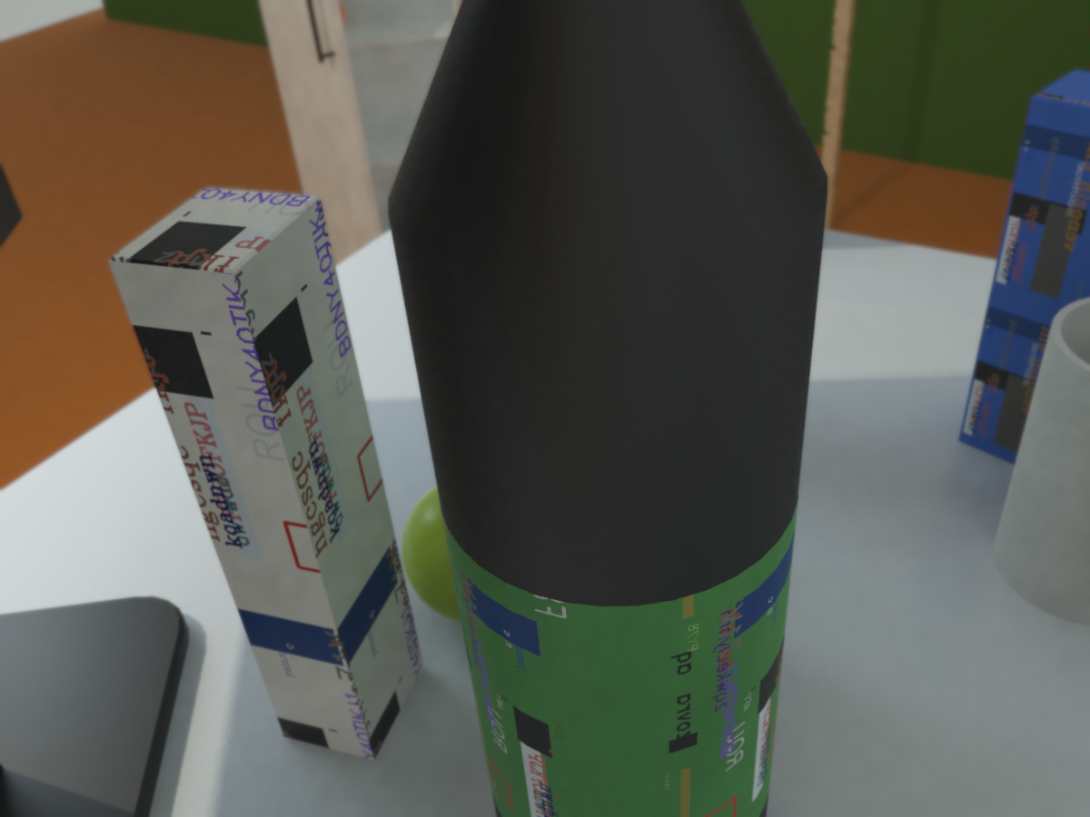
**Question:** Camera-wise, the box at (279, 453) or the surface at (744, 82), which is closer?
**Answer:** the surface at (744, 82)

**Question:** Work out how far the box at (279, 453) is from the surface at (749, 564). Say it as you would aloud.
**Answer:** fourteen centimetres

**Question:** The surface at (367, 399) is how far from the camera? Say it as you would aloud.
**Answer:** fifty-six centimetres

